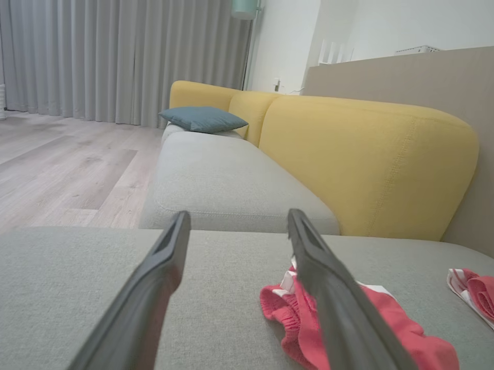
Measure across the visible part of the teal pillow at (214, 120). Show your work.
Physical span ≈ 56.0 cm
Opposite edges: (166, 120), (244, 120)
Span in pixels = 244 − 166 = 78 px
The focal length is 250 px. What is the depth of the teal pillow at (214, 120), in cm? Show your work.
Depth = focal length × physical span / span in pixels = 250 × 56.0 / 78 = 179.5 cm
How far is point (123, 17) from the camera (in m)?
2.979
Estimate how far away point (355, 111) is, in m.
0.831
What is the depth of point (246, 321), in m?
0.284
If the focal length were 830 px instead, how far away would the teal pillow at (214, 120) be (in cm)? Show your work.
Depth = focal length × physical span / span in pixels = 830 × 56.0 / 78 = 595.9 cm
